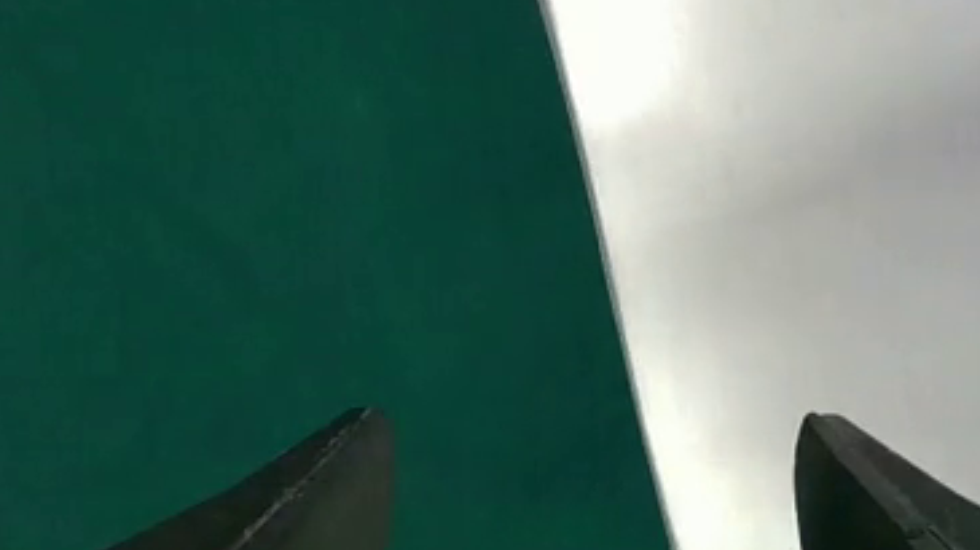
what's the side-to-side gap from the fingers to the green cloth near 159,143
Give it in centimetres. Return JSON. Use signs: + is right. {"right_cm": -9.3}
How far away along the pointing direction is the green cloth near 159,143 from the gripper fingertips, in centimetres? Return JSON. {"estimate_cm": 9.3}
